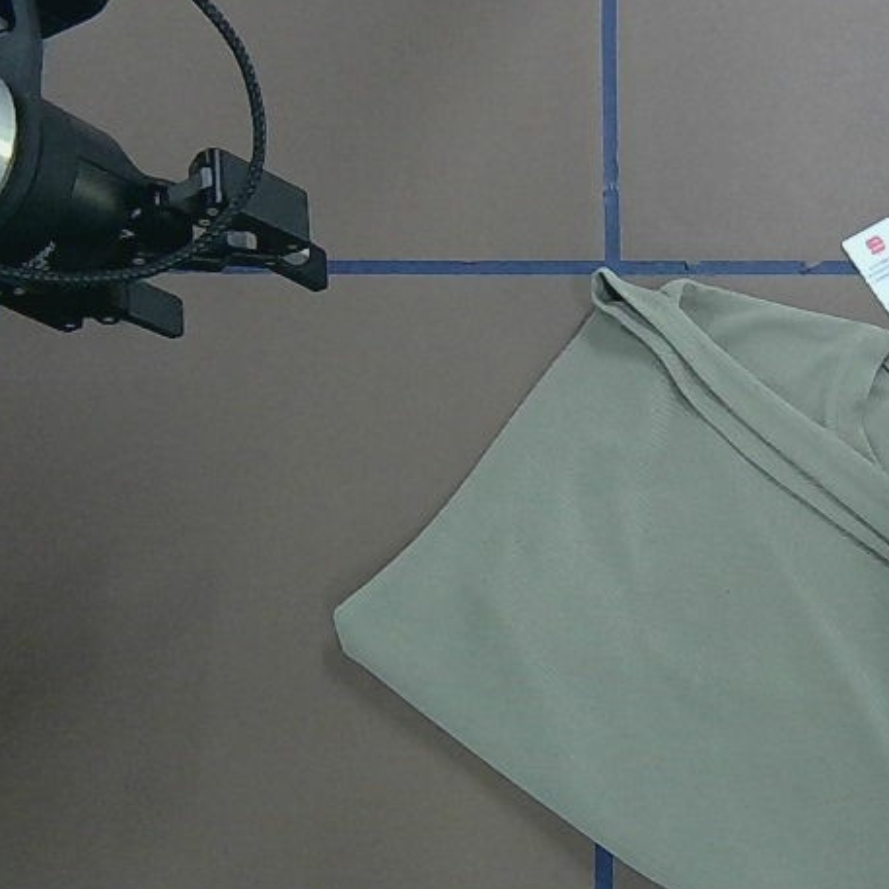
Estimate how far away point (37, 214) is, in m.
0.532
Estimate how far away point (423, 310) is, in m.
0.889
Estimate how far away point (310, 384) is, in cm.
86.6
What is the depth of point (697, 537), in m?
0.826
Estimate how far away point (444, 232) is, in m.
0.904
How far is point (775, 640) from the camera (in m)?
0.803
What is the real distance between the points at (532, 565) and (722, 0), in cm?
44.3
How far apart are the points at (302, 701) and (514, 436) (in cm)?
20.3
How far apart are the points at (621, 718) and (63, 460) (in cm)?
38.5
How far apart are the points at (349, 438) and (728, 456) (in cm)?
23.9
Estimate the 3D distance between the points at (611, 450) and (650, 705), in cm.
15.7
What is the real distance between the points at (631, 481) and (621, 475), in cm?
0.7
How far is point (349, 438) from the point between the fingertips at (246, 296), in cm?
18.6
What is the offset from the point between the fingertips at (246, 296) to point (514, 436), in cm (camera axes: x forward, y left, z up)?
16.7, -12.0, -7.1
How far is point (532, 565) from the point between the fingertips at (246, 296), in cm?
23.2
